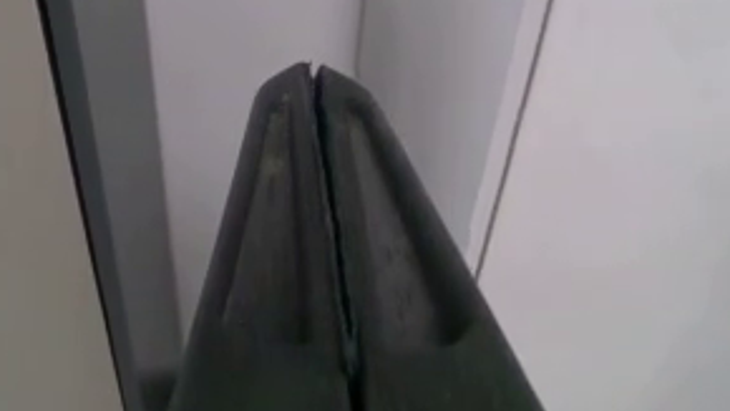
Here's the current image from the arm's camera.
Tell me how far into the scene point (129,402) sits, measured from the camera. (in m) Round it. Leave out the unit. 0.46
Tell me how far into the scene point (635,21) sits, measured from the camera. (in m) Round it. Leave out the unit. 0.31
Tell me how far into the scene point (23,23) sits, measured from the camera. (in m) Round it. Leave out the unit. 0.27
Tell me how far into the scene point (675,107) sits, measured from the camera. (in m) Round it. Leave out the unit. 0.35
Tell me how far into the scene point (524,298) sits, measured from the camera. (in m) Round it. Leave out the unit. 0.43
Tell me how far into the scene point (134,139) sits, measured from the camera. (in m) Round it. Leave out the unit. 0.46
